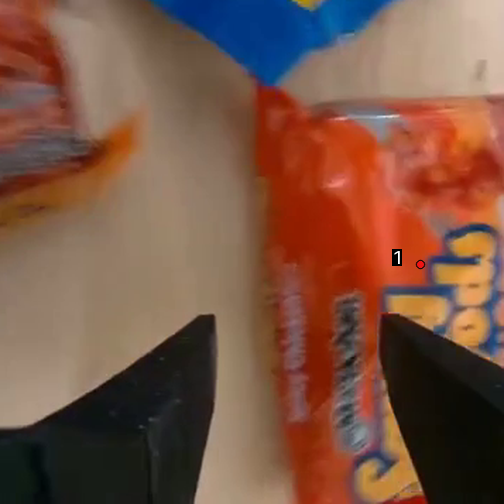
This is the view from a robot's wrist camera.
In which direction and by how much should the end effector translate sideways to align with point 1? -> Right: 1.3 in
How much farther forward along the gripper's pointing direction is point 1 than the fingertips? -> 0.7 in
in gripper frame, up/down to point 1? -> Up: 0.4 in
